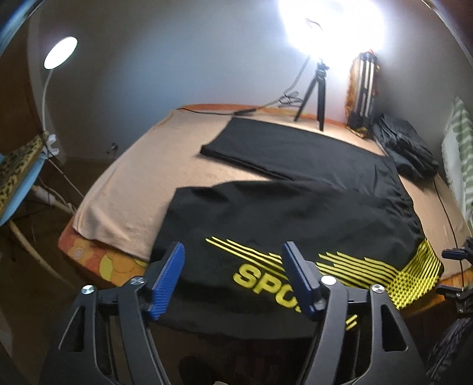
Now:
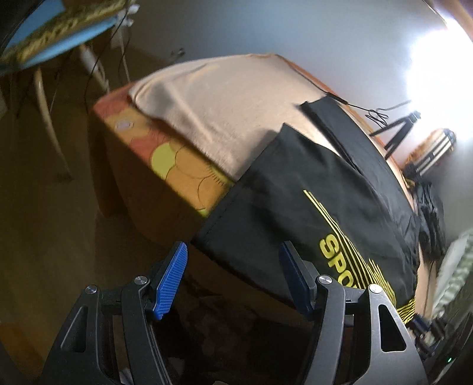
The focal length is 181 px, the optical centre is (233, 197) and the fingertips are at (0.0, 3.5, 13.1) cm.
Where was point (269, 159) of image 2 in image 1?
[167, 232]
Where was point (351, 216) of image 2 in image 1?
[276, 227]
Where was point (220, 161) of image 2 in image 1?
[137, 252]
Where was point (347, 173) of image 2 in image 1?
[257, 190]
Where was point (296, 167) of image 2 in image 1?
[195, 223]
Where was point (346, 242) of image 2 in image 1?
[269, 261]
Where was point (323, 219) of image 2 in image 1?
[231, 254]
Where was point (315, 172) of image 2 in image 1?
[218, 214]
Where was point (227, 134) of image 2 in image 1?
[138, 226]
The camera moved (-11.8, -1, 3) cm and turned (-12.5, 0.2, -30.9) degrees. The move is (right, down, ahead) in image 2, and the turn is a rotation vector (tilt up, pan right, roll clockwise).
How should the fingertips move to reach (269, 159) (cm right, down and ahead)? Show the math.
Same point in image 1: (167, 232)
Lens distortion: too large to triangulate
Depth ≈ 18.0 cm
Right of the camera ≈ 3.7 cm
Down from the camera ≈ -3.9 cm
From the fingertips = (right, down, depth) - fingertips = (3.7, -3.9, 18.0) - (0.0, 3.5, 13.1) = (3.7, -7.4, 4.9) cm
If I closed now, would that point be between the fingertips? no
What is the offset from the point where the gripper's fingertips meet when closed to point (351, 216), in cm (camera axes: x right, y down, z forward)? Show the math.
Same point in image 1: (276, 227)
Lens distortion: too large to triangulate
Depth ≈ 20.0 cm
Right of the camera ≈ 15.5 cm
Down from the camera ≈ 2.5 cm
From the fingertips = (right, down, depth) - fingertips = (15.5, 2.5, 20.0) - (0.0, 3.5, 13.1) = (15.5, -1.0, 6.9) cm
If I closed now, would that point be between the fingertips? no
